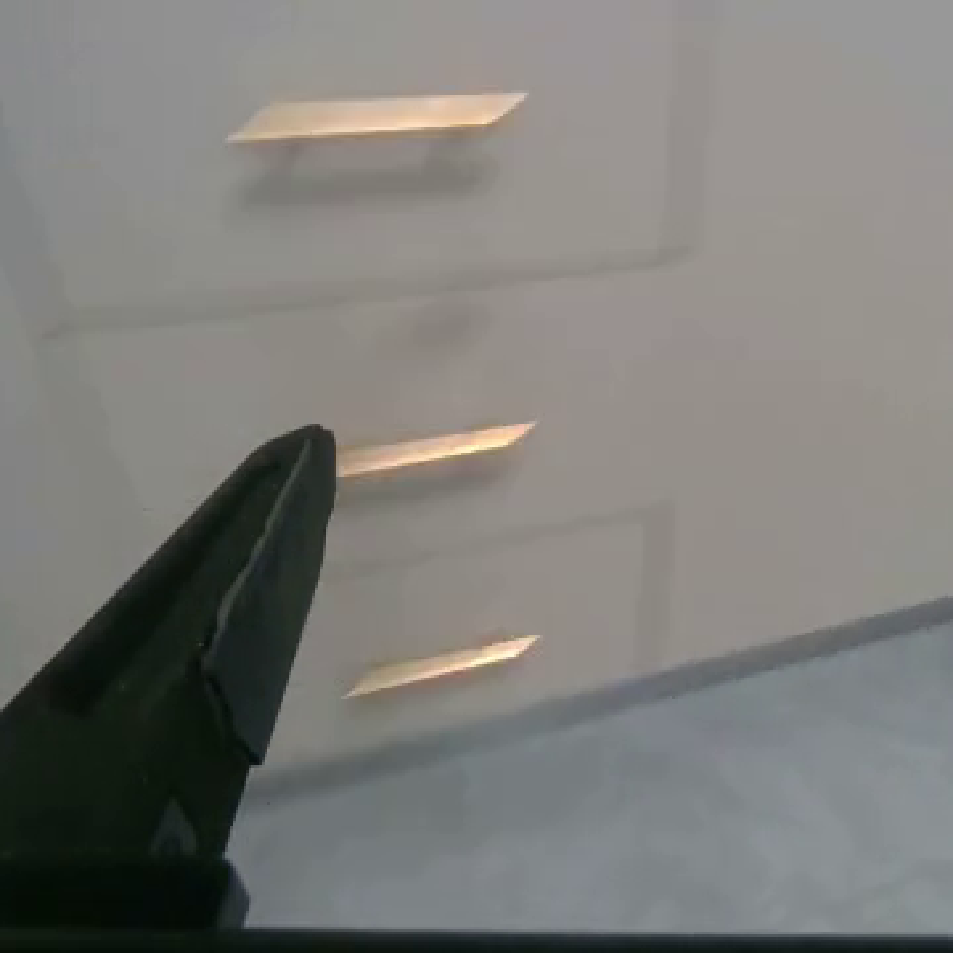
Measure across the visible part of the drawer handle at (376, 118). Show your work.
True span: about 15.0 cm
Edge pixels: (246, 123), (508, 113)
Span in pixels = sqrt((508 - 246)^2 + (123 - 113)^2) = 262 px
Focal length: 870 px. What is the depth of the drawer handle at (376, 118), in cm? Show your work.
Distance from the camera = focal length * true span / span in pixels = 870 * 15.0 / 262 = 49.8 cm
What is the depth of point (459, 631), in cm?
74.6
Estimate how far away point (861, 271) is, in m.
0.690
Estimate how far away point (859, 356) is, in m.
0.740
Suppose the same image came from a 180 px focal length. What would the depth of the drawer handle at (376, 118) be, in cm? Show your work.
Distance from the camera = focal length * true span / span in pixels = 180 * 15.0 / 262 = 10.3 cm
